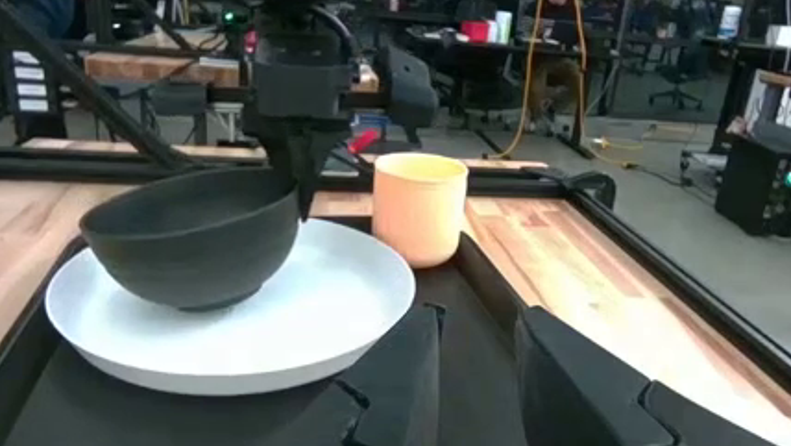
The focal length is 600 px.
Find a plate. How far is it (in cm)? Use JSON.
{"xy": [291, 322], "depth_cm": 43.4}
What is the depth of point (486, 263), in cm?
53.2
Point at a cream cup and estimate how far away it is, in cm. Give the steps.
Pixel: (420, 208)
Edges: (416, 267), (421, 154)
Apparent size = √((421 − 416)² + (267 − 154)²) = 113 px
Actual size ≈ 11.0 cm
Depth = focal length × actual size ÷ apparent size = 600 × 11.0 ÷ 113 = 58.4 cm
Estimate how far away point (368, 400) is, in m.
0.070
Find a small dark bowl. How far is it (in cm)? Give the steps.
Pixel: (193, 243)
Edges: (106, 270), (305, 207)
Apparent size = √((305 − 106)² + (270 − 207)²) = 209 px
Actual size ≈ 13.2 cm
Depth = focal length × actual size ÷ apparent size = 600 × 13.2 ÷ 209 = 37.9 cm
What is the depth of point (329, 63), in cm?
38.4
